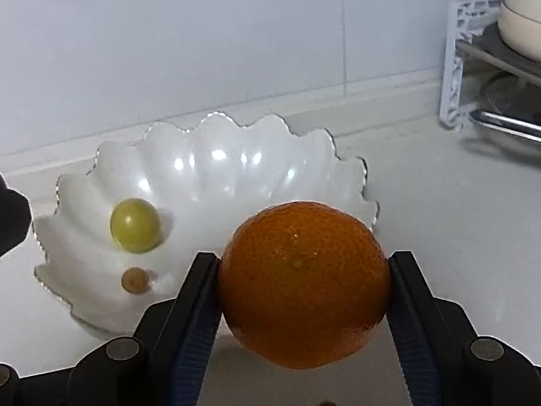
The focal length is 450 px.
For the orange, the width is 0.04 meters.
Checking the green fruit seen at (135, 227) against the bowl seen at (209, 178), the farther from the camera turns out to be the bowl.
